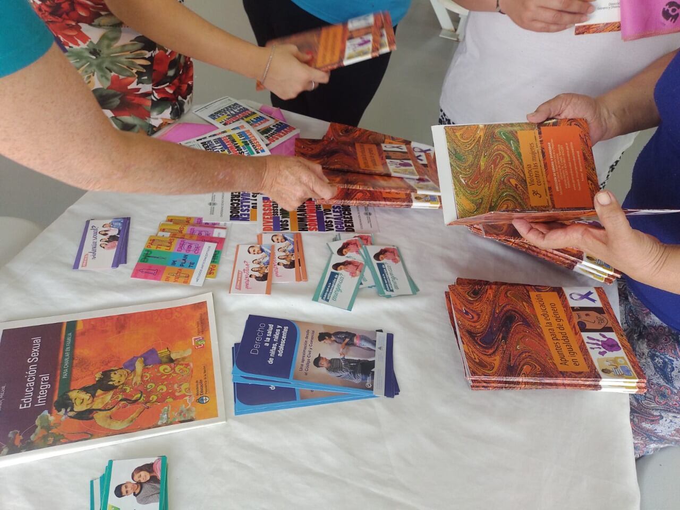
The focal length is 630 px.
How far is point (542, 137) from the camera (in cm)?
77.1
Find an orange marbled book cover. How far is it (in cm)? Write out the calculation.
Pixel: (541, 337)
Edge pixels: (451, 315), (636, 359)
Size in the image = sqrt((636 - 451)^2 + (359 - 315)^2) = 190 px
True size ≈ 21.5 cm
Depth = focal length * true size / size in the image = 630 * 21.5 / 190 = 71.3 cm
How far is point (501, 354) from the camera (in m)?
0.70
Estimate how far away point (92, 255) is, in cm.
77.3
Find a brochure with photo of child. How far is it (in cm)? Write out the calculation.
Pixel: (316, 356)
Edge pixels: (240, 347), (392, 367)
Size in the image = sqrt((392 - 240)^2 + (367 - 347)^2) = 153 px
True size ≈ 17.2 cm
Depth = focal length * true size / size in the image = 630 * 17.2 / 153 = 70.8 cm
